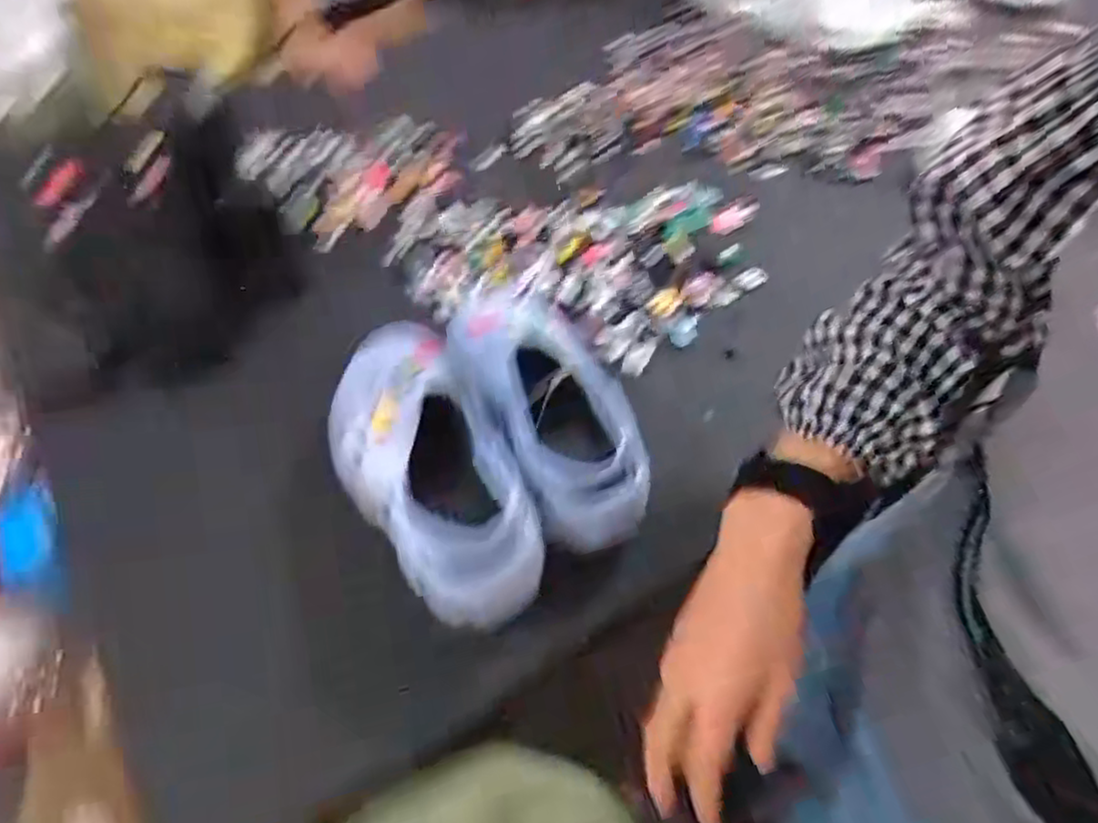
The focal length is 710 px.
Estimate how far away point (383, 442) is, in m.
0.478
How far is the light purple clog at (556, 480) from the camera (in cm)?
58.6
